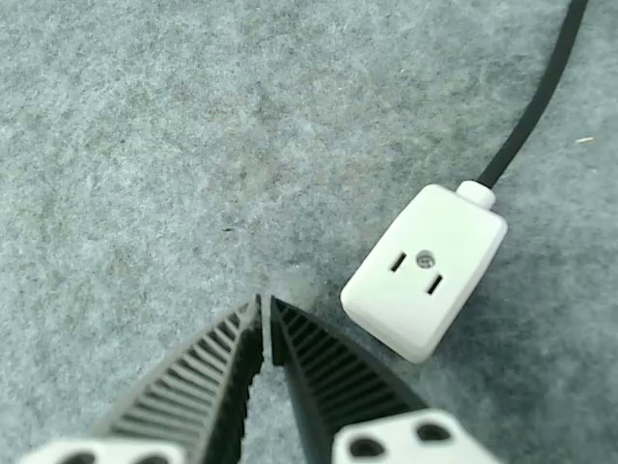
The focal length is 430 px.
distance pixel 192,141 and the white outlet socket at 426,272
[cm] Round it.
11 cm

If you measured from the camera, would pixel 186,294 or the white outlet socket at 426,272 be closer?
the white outlet socket at 426,272

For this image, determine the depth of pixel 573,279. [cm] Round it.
14 cm

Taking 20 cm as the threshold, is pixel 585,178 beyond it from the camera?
no

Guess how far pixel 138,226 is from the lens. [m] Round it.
0.18 m

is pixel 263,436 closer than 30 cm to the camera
yes

